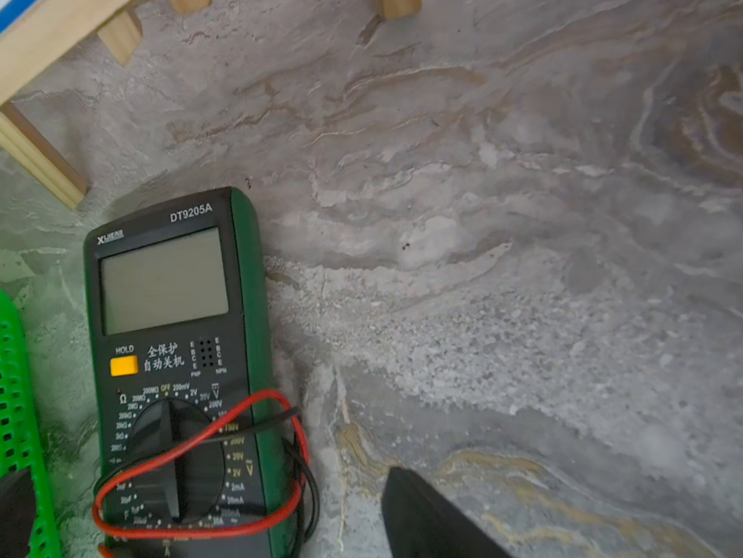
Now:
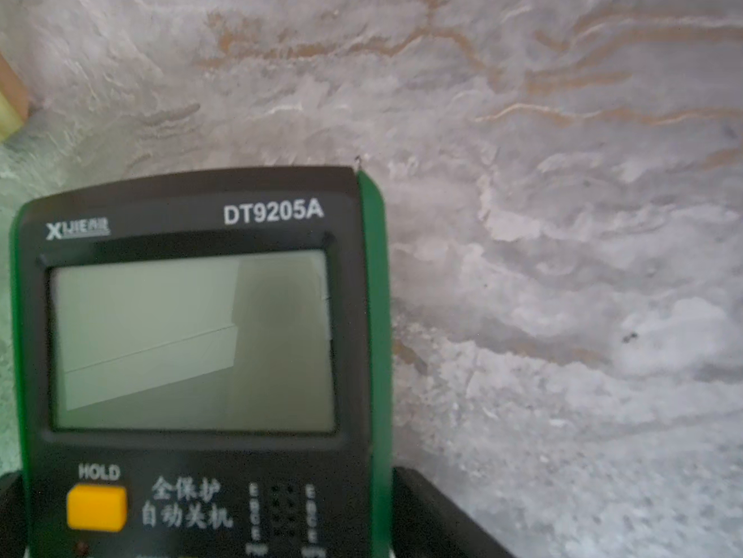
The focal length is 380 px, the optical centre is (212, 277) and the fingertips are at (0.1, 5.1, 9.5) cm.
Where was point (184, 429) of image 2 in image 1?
[162, 324]
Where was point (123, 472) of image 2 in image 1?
[135, 347]
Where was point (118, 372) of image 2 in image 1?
[132, 305]
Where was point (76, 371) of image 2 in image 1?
[114, 307]
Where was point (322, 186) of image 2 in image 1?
[210, 196]
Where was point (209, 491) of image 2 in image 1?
[173, 349]
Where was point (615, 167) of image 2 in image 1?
[378, 155]
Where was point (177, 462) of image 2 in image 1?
[157, 337]
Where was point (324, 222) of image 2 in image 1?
[213, 213]
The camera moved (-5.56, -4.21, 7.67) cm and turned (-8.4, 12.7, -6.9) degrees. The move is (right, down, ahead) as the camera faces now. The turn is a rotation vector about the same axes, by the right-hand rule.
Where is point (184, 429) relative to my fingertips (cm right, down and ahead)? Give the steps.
Same point in image 1: (162, 324)
Lens distortion: small
With the camera's turn undone = (162, 324) rotated by (8.4, -12.7, 6.9) degrees = (71, 257)
Disparity in y = 257 - 429 = -172 px
Pixels from centre = 257 - 277 = -20 px
Depth = (focal length × move down - pixels from centre × move ahead) / disparity = (380 × (-4.21) - (-20) × 7.67) / (-172) = (-1599.8 - (-153.4)) / (-172) = -1446.4 / (-172) = 8.4 cm
Right of the camera ≈ -0.6 cm
Down from the camera ≈ 3.1 cm
Offset = (right, down, depth) - fingertips = (-0.6, 3.1, 8.4) - (0.1, 5.1, 9.5) = (-0.7, -2.0, -1.1) cm
Is that point where the fingertips would close? no
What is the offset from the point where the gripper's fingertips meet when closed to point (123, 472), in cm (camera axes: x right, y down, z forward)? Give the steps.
Same point in image 1: (135, 347)
Lens distortion: small
With the camera's turn undone = (135, 347) rotated by (8.4, -12.7, 6.9) degrees = (38, 278)
Disparity in y = 278 - 472 = -194 px
Pixels from centre = 278 - 277 = 1 px
Depth = (focal length × move down - pixels from centre × move ahead) / disparity = (380 × (-4.21) - 1 × 7.67) / (-194) = (-1599.8 - 7.67) / (-194) = -1607.47 / (-194) = 8.3 cm
Right of the camera ≈ -1.9 cm
Down from the camera ≈ 4.0 cm
Offset = (right, down, depth) - fingertips = (-1.9, 4.0, 8.3) - (0.1, 5.1, 9.5) = (-2.0, -1.1, -1.2) cm
Is that point where the fingertips would close? maybe
